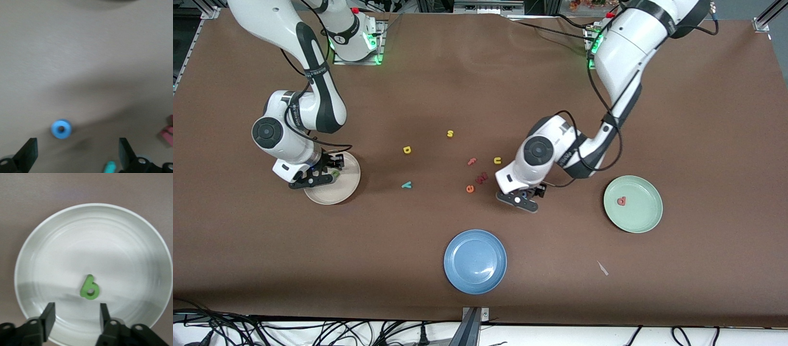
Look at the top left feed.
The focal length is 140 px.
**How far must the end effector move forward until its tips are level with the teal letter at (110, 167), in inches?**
1 inch

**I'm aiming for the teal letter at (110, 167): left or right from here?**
Right

